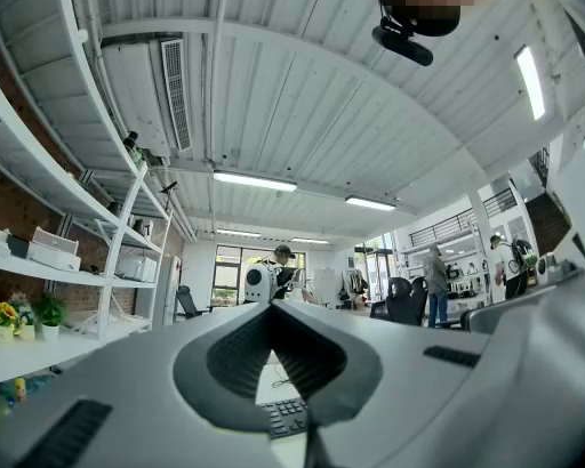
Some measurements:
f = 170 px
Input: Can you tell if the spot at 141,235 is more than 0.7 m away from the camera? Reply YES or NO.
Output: YES.
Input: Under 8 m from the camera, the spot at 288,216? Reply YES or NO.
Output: YES.
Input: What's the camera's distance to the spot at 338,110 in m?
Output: 1.64
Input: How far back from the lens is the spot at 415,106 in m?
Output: 1.34
